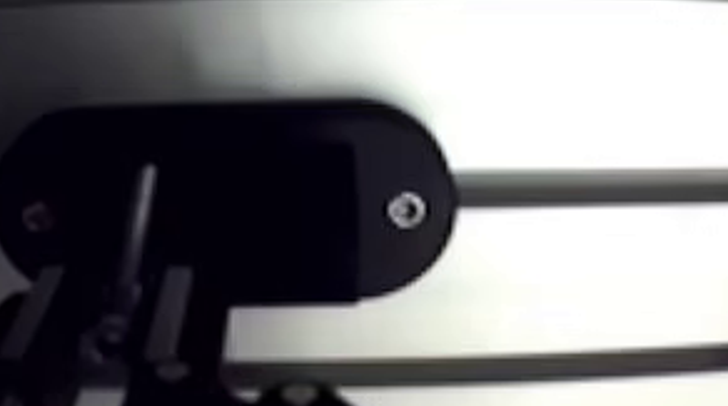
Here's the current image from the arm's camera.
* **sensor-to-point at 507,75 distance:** 21 cm
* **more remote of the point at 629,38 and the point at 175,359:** The point at 629,38
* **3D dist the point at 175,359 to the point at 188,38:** 8 cm
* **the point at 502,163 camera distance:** 21 cm
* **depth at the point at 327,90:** 21 cm
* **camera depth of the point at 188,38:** 20 cm
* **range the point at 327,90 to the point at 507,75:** 4 cm
